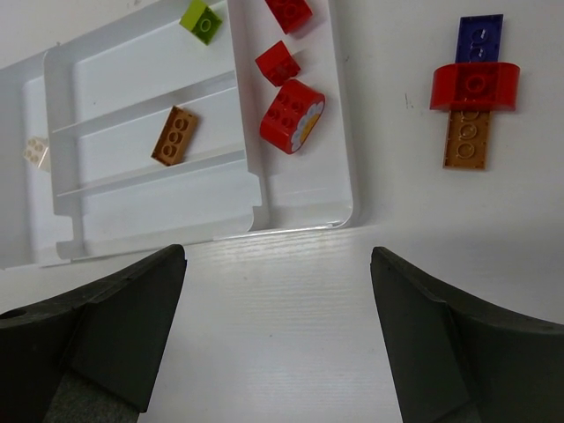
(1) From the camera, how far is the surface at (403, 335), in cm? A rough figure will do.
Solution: 11 centimetres
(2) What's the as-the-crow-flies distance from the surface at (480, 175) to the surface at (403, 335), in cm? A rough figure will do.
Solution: 23 centimetres
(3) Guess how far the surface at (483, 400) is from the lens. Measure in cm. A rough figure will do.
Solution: 7 centimetres
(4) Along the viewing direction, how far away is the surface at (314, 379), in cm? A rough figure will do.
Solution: 33 centimetres
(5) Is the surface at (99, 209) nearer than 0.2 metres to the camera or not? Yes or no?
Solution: no
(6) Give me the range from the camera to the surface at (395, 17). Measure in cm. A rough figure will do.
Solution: 32 centimetres
